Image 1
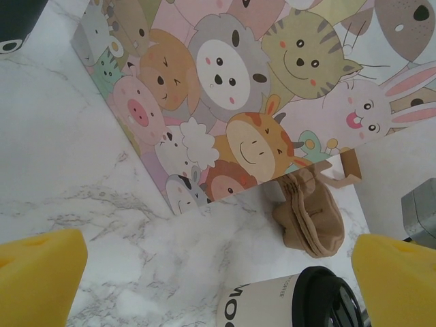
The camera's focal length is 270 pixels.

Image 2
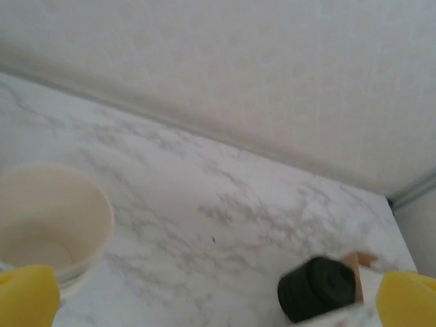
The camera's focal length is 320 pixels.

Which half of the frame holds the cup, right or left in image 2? left
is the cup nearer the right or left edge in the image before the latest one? right
